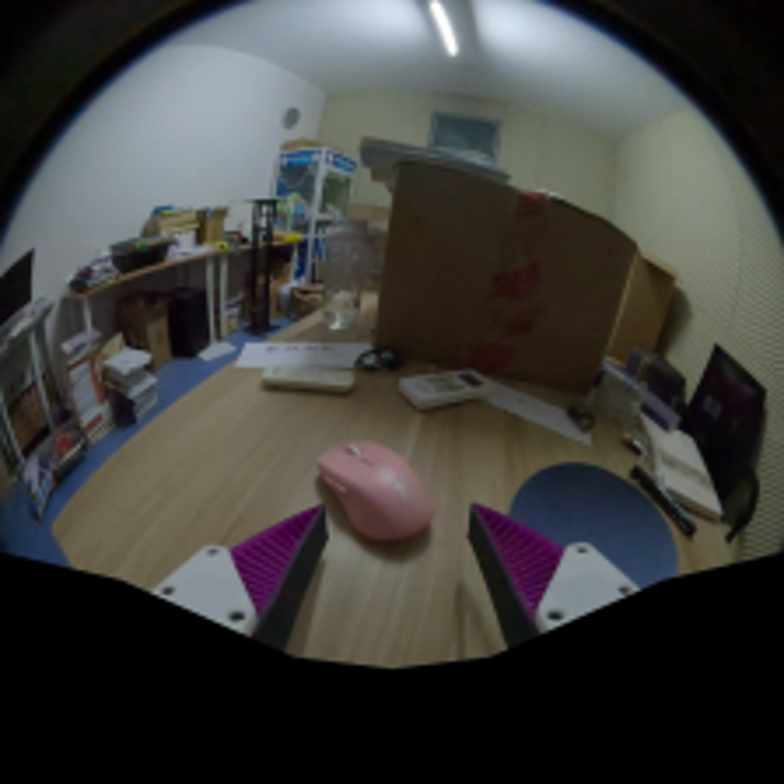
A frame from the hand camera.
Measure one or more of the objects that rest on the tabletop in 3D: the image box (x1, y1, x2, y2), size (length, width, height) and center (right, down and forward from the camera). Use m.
- pink computer mouse: [318, 441, 434, 539], [0.095, 0.055, 0.036], [-0.015, 0.077, 0.229] m

